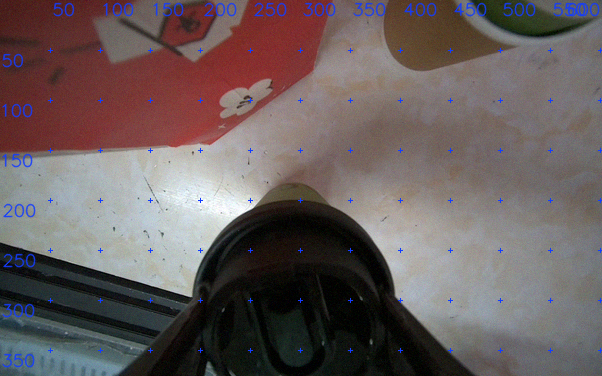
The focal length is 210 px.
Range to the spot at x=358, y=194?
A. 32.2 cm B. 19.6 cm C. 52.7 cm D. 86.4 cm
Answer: B.
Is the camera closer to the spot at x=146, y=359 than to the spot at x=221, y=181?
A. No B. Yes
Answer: B.
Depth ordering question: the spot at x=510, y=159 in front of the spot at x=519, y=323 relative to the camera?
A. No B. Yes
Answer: B.
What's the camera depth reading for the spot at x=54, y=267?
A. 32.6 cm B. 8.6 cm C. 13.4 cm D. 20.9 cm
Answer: D.
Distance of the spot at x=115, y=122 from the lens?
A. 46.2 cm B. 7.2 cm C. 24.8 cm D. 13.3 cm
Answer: B.
